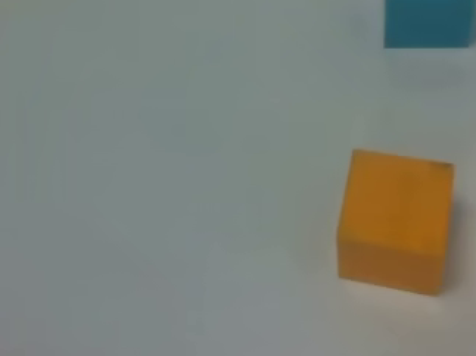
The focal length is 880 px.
Is the orange block at (394, 228) less wide than 59 millimeters?
A) No
B) Yes
B) Yes

Toward which side of the image, left or right, must the orange block at (394, 228) move to be horizontally centred?
A) right
B) left
B) left

